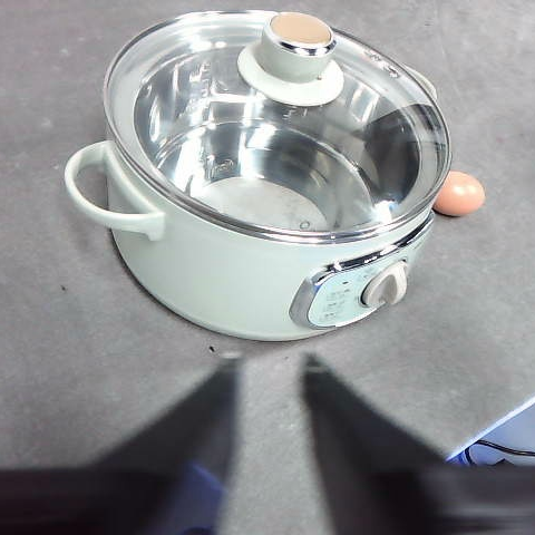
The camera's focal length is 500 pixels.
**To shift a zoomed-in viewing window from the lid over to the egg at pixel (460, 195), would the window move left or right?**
Right.

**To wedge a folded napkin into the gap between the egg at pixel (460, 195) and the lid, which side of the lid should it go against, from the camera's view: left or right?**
Right.

